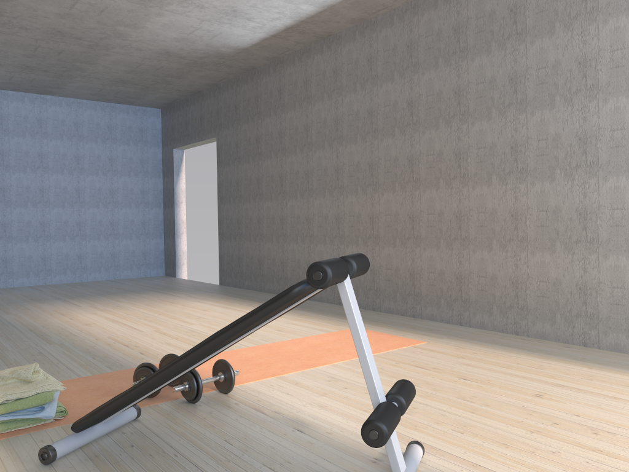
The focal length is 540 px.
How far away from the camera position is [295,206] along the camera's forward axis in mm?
6159

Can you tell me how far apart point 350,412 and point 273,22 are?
397cm

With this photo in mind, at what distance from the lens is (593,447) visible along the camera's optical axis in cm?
205

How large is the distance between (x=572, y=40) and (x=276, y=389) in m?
2.97

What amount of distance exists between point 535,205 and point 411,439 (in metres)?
2.33

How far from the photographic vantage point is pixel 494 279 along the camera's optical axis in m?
4.17

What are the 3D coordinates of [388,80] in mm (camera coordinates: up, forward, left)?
(1421, 4972, -676)

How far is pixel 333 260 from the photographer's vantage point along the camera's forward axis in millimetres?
1678

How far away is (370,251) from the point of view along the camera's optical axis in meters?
5.22

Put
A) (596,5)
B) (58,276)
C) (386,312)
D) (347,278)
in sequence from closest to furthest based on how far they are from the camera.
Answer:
1. (347,278)
2. (596,5)
3. (386,312)
4. (58,276)

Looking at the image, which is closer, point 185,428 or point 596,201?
point 185,428

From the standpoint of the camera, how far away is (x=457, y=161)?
4.40m

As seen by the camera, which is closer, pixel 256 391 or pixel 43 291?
pixel 256 391

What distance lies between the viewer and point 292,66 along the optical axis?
613 centimetres

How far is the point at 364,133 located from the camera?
5.24 metres

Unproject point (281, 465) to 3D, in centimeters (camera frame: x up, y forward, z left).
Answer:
(-82, 194, 12)

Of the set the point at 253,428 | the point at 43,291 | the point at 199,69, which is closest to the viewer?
the point at 253,428

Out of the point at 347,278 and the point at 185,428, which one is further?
the point at 185,428

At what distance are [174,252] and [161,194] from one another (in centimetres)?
103

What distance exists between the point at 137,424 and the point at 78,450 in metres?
0.30

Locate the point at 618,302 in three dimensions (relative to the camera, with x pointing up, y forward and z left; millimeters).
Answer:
(-420, 3464, -1931)

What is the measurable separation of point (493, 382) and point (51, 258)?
705 centimetres

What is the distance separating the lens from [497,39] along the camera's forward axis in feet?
13.4
